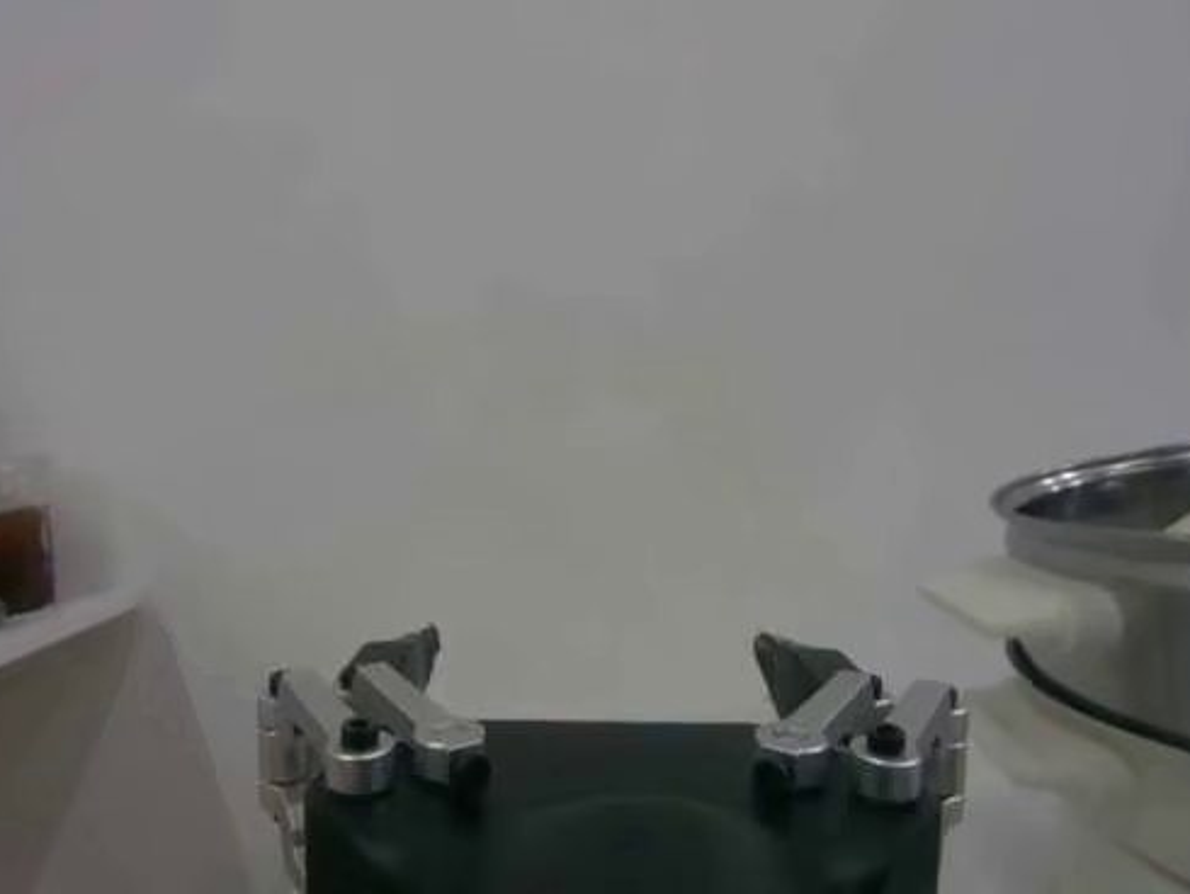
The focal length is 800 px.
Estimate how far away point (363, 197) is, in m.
0.67
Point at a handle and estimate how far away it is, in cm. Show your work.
Position in the image: (1011, 601)
Endpoints: (942, 580), (1118, 634)
Size in the image = √((1118 - 942)² + (634 - 580)²) = 184 px
True size ≈ 7.1 cm
Distance from the camera = focal length · true size / size in the image = 800 · 7.1 / 184 = 30.9 cm
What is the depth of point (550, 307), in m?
0.66
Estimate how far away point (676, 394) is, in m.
0.66
